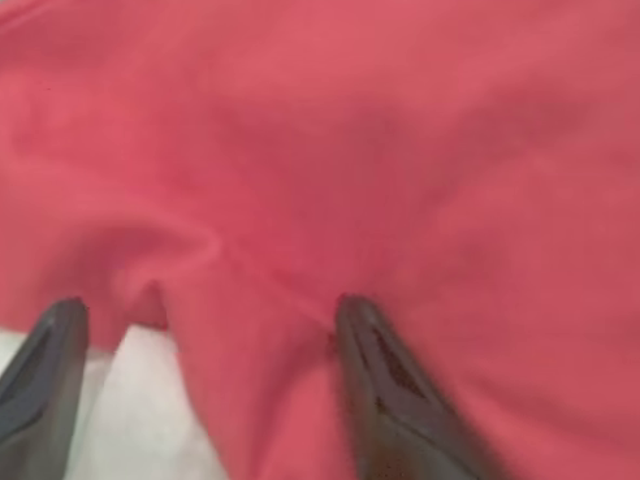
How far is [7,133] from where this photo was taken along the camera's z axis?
11.9cm

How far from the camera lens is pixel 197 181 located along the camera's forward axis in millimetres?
118

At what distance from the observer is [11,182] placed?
113mm

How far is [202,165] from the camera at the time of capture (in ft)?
0.390

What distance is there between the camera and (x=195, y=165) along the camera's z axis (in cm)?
11.9
